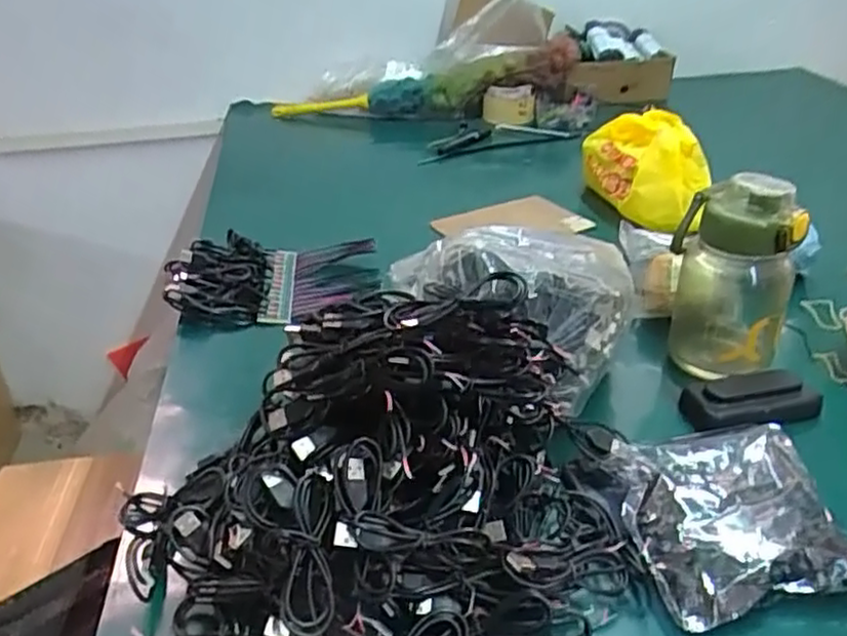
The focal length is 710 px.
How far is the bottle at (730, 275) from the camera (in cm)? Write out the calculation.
Edge pixels: (757, 172), (702, 379)
Physical span ~ 17.8 cm
Span in pixels = sqrt((757 - 702)**2 + (379 - 172)**2) = 214 px
Depth = focal length * physical span / span in pixels = 710 * 17.8 / 214 = 59.1 cm
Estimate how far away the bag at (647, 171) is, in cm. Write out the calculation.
Edge pixels: (585, 138), (682, 219)
Physical span ~ 15.8 cm
Span in pixels = sqrt((682 - 585)**2 + (219 - 138)**2) = 126 px
Depth = focal length * physical span / span in pixels = 710 * 15.8 / 126 = 89.0 cm
